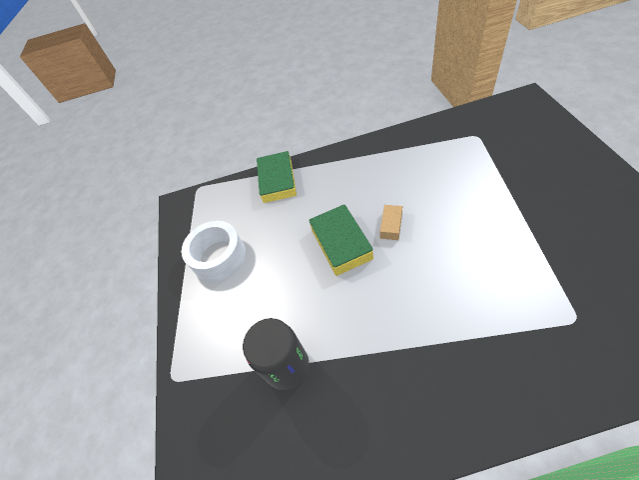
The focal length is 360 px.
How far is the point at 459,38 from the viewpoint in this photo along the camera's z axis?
4.990ft

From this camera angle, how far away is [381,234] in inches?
25.56

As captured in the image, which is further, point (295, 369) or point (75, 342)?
point (75, 342)

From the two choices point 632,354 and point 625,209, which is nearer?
point 632,354

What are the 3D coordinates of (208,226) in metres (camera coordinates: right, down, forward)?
(-0.209, -0.025, 0.680)

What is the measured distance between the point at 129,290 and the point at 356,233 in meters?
1.173

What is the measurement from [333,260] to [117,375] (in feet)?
3.456

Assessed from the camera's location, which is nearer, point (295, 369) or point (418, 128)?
point (295, 369)

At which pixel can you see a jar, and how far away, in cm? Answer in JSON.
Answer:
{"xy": [276, 353], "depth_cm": 45.5}

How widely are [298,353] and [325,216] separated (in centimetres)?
27.2

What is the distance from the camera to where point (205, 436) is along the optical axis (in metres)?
0.519

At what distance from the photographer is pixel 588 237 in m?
0.600

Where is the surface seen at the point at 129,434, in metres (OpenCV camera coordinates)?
(-0.593, 0.606, 1.129)

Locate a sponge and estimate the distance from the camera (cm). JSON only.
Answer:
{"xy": [276, 177], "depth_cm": 75.2}

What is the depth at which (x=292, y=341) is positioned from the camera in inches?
18.19

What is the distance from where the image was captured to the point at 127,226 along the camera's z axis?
5.399 ft

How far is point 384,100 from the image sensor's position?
6.134 ft

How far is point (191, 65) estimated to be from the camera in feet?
7.876

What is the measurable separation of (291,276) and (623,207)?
0.586m
